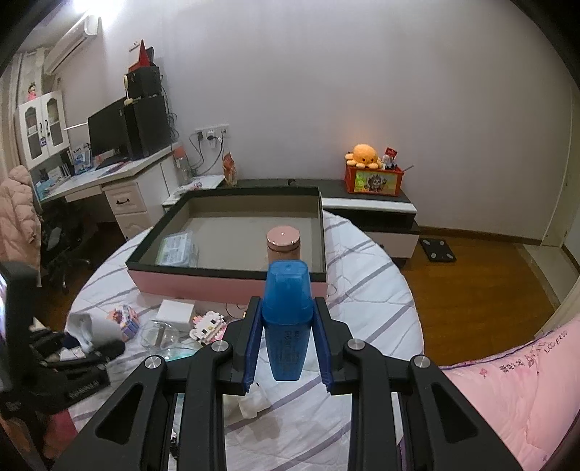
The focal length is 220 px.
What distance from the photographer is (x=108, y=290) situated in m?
0.288

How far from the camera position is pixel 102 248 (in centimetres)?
159.8

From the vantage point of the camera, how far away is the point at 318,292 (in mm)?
248

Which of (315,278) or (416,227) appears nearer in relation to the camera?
(315,278)

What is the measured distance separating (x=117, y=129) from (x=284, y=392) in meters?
1.745

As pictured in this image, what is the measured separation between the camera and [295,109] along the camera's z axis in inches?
44.82

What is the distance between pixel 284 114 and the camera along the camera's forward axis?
116.0 cm

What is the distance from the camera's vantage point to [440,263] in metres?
1.280

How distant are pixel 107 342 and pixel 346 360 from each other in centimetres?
21.0

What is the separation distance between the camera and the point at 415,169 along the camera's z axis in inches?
49.68

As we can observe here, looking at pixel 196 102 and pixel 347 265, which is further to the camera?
pixel 196 102

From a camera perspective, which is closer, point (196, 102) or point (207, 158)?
point (196, 102)

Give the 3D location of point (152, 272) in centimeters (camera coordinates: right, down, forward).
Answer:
(-17.7, 3.3, 25.9)

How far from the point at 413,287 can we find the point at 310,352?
1185mm

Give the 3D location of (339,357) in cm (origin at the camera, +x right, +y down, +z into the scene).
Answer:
(1.9, 3.8, 6.9)

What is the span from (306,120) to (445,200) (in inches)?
46.28

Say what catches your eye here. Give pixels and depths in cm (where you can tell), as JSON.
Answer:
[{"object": "pink-lidded jar", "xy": [284, 244], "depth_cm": 28.0}, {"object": "tray", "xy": [225, 277], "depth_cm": 24.8}, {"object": "clear packet", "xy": [178, 250]}, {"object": "striped quilt", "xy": [363, 290], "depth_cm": 28.0}, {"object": "blue bottle", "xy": [287, 319], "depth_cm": 9.8}, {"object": "small white box", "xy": [177, 314], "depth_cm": 24.1}]

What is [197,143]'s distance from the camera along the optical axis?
4.245 ft
